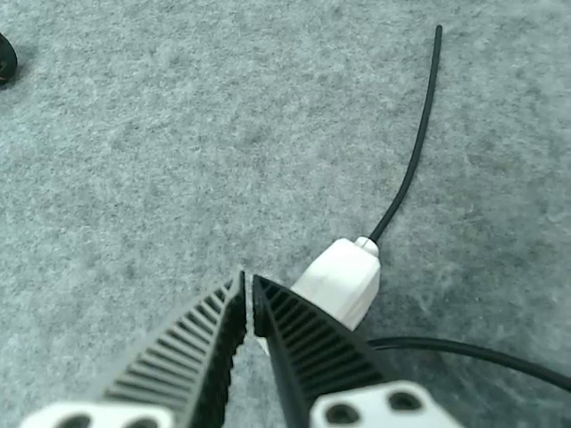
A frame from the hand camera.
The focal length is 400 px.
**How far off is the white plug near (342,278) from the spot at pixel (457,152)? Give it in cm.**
10.9 centimeters

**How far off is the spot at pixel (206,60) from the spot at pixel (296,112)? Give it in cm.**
6.7 centimeters

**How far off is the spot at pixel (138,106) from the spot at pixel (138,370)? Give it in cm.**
18.9 centimeters

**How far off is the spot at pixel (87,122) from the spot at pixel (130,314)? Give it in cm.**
11.7 centimeters

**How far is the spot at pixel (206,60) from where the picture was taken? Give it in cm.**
24.8 centimeters

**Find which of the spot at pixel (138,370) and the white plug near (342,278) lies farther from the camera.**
the white plug near (342,278)

